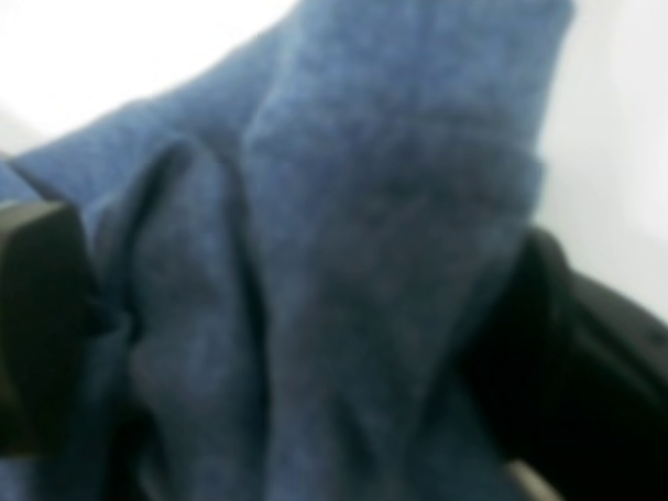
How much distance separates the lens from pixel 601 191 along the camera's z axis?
0.12 metres

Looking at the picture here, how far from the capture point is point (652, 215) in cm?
11.5

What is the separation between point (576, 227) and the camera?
120mm

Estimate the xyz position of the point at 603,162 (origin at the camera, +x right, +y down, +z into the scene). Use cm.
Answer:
(4.9, -1.6, 11.9)

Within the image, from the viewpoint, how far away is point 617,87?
11.8 centimetres

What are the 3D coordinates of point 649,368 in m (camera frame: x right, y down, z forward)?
(0.033, 0.013, 0.068)

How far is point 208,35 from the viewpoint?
16.2 cm

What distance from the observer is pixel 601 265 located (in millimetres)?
118

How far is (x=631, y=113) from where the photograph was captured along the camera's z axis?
4.61 inches

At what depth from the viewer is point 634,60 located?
0.12 m

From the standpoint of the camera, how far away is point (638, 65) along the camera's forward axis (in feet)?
0.38
